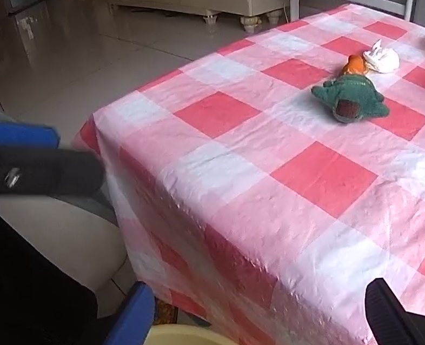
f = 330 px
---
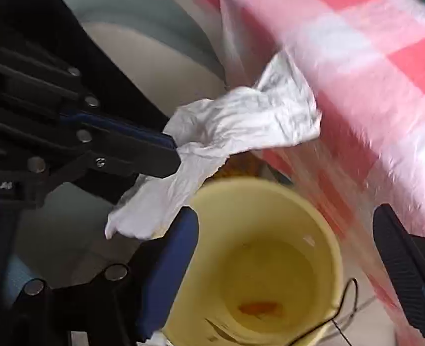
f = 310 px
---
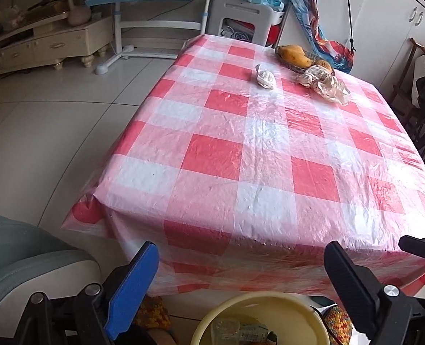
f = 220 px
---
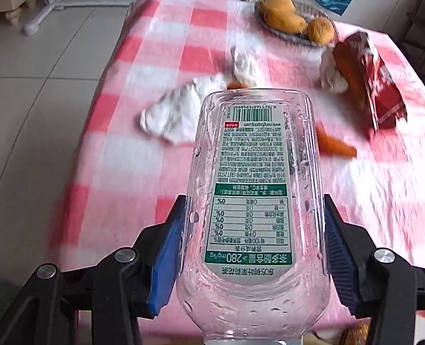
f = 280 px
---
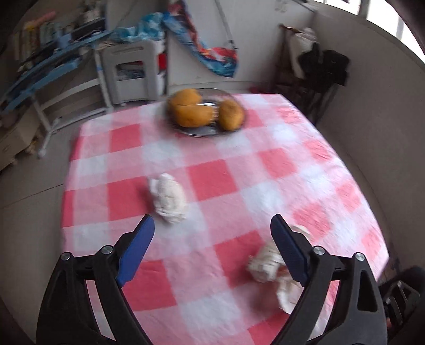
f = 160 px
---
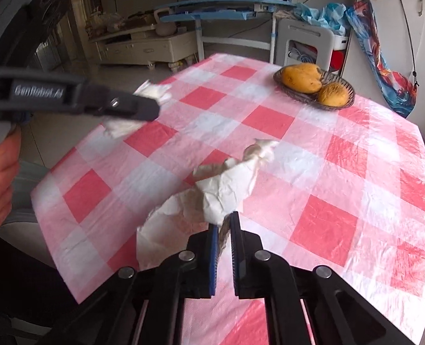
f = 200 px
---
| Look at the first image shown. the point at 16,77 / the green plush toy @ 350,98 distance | 2138 mm |
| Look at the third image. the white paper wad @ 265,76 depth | 338 mm |
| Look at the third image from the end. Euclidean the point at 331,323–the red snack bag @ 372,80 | 253 mm |
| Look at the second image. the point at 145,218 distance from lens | 166 mm |
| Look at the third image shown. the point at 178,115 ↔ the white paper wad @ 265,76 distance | 173 mm |
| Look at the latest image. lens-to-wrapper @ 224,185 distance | 116 mm |
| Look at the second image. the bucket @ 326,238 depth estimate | 292 mm |
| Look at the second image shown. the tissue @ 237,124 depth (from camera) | 157 mm |
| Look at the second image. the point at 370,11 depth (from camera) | 188 mm |
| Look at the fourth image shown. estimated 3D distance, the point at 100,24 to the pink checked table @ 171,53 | 1022 mm |
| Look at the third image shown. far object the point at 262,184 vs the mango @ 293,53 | the mango @ 293,53 |
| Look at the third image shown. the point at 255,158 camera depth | 231 mm |
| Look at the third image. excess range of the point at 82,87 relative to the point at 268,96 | 729 mm |
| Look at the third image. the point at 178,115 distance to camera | 261 mm |
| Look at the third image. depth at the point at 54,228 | 558 mm |
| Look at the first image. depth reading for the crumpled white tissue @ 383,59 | 316 mm |
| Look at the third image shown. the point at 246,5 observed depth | 924 mm |
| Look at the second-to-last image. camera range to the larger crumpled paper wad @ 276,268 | 138 mm |
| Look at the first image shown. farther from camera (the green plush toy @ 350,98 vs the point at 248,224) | the green plush toy @ 350,98 |
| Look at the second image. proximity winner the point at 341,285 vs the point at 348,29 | the point at 348,29 |
